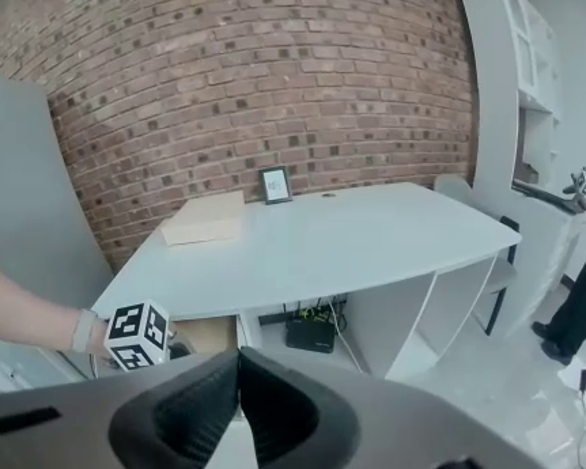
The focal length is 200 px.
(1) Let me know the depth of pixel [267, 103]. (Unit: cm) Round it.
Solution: 73 cm
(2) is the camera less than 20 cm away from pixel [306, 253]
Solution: no
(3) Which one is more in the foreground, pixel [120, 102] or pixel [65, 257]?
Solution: pixel [65, 257]
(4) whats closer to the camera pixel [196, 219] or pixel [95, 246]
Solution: pixel [196, 219]
